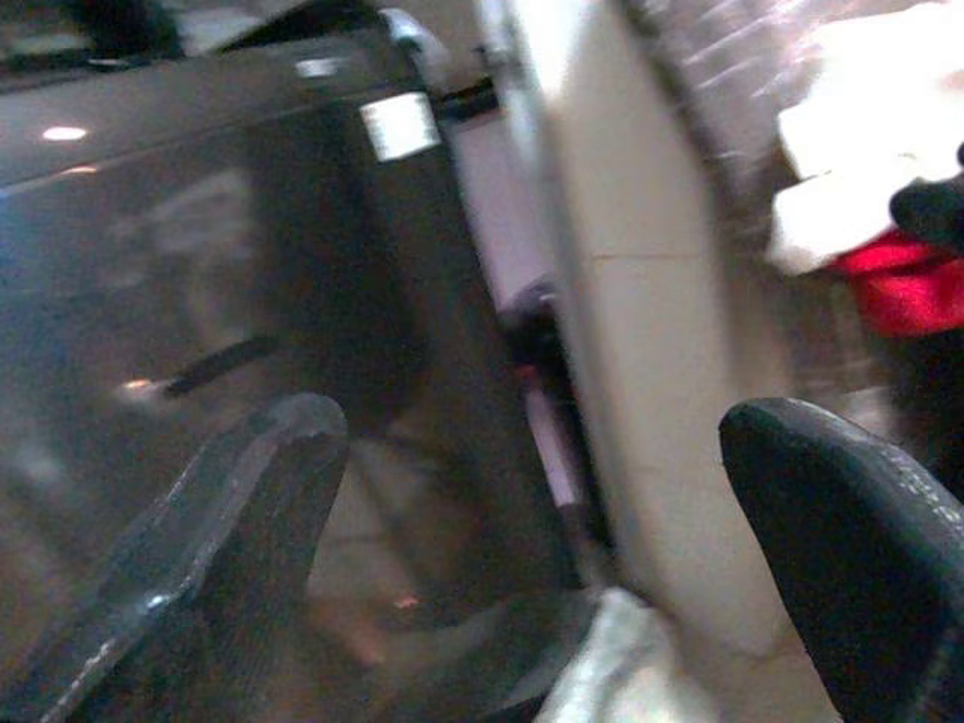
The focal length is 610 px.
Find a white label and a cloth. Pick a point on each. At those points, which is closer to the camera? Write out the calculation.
White label: pixel (399, 121), depth ≈ 54.6 cm
Cloth: pixel (906, 279), depth ≈ 29.7 cm
Compare the depths: 29.7 < 54.6
Closer: cloth
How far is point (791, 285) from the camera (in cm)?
34.9
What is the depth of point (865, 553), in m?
0.067
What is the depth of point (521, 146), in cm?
64.9
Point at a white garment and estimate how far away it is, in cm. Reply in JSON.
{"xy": [878, 124], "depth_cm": 29.8}
